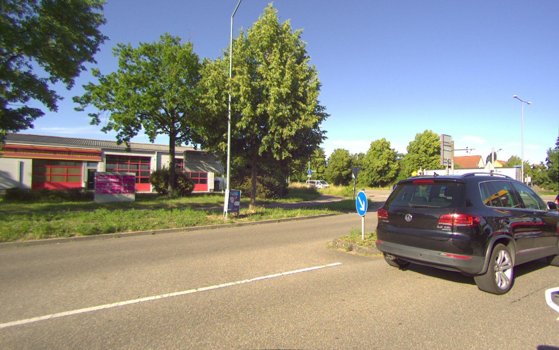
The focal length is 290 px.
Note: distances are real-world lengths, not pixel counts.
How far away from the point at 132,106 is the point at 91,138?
745 inches

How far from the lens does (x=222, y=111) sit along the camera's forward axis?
14.1 meters

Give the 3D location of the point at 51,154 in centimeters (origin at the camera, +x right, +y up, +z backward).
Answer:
(-1991, 186, -2476)

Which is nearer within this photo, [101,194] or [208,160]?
[101,194]

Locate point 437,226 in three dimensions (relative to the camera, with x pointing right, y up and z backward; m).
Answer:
(2.18, -0.66, -4.01)

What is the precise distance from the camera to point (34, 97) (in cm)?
987

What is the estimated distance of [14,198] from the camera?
1539 centimetres

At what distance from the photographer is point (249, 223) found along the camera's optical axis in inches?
434

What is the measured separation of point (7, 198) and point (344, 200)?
2023 cm

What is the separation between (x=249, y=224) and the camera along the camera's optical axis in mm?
10800

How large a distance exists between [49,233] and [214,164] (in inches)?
611

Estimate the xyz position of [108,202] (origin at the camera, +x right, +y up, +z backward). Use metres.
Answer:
(-9.29, -1.33, -15.39)

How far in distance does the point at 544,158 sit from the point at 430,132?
26919 mm

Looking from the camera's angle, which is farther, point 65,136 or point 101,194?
point 65,136

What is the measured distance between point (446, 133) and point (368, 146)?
4715cm

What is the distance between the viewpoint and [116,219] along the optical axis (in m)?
10.00

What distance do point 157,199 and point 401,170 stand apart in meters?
61.4

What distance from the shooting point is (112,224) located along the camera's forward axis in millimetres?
9044

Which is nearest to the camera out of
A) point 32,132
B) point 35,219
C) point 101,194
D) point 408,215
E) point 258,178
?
point 408,215

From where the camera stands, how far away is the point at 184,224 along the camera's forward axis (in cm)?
1008

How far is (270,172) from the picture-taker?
25.6 m

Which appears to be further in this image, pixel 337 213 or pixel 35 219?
pixel 337 213

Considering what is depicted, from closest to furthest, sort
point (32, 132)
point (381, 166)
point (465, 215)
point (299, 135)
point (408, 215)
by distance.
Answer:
1. point (465, 215)
2. point (408, 215)
3. point (299, 135)
4. point (32, 132)
5. point (381, 166)
